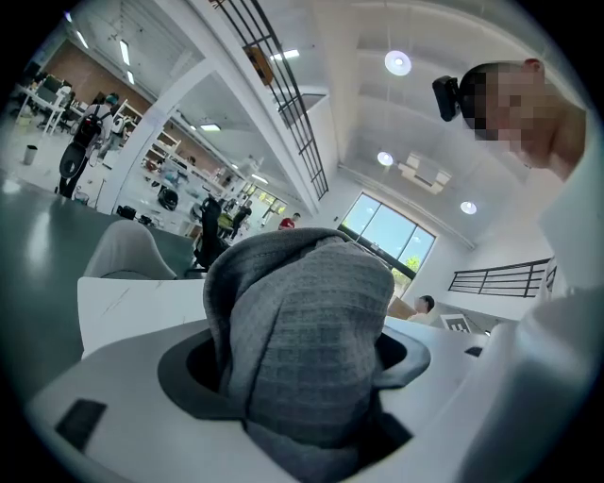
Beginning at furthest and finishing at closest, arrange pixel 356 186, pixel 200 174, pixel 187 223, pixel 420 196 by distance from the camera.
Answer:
pixel 356 186 → pixel 420 196 → pixel 187 223 → pixel 200 174

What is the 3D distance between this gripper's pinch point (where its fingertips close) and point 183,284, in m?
0.679

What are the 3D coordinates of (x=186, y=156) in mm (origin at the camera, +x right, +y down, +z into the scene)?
(-4818, -3705, 4503)

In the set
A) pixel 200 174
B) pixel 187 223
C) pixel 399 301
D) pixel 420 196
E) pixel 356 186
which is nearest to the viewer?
pixel 200 174

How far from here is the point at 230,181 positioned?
8.113 ft

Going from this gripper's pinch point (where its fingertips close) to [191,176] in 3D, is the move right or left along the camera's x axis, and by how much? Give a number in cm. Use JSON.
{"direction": "left", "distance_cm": 169.2}

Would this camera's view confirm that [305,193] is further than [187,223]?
Yes

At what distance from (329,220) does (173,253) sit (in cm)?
495.2

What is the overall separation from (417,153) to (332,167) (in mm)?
3061

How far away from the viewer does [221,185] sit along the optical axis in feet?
7.898

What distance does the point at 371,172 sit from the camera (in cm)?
494.7

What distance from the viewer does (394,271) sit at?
15.308 ft

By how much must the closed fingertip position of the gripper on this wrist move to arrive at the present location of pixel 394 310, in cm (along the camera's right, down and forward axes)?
(225.6, 158.1, 281.8)

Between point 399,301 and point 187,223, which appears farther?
point 399,301

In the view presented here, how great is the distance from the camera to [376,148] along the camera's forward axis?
4369 mm

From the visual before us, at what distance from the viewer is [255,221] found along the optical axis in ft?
20.490

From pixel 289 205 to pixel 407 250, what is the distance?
16.758ft

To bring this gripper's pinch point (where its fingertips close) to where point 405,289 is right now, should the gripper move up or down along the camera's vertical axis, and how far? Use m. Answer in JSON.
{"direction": "down", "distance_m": 1.612}

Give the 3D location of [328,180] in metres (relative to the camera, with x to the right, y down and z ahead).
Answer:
(1.155, -2.601, 5.537)

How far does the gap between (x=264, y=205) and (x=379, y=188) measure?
4924mm

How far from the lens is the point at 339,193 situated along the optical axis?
5581mm

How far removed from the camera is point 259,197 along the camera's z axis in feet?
21.440

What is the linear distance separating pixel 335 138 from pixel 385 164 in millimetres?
1945

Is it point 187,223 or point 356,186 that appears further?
point 356,186

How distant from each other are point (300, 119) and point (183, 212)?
3.329 m

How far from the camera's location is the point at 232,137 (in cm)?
311.5

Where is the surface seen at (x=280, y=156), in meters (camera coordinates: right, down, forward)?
(-0.439, -1.931, 2.839)
